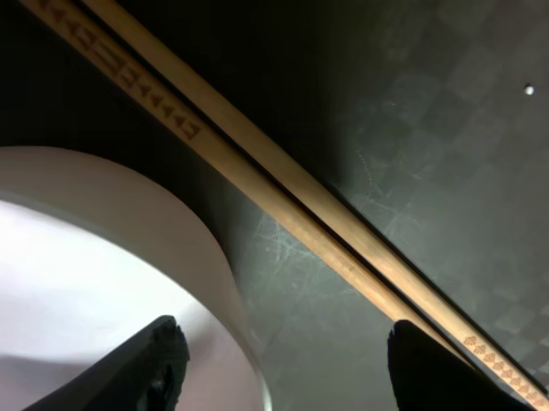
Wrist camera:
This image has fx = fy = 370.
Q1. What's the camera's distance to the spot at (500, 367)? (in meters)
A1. 0.140

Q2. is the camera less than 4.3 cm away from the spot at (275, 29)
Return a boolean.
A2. False

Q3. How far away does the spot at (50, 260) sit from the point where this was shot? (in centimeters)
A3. 11.1

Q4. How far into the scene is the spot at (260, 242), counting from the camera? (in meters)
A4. 0.117

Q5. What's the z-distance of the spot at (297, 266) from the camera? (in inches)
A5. 4.8

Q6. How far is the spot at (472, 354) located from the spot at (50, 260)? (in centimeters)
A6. 15.3

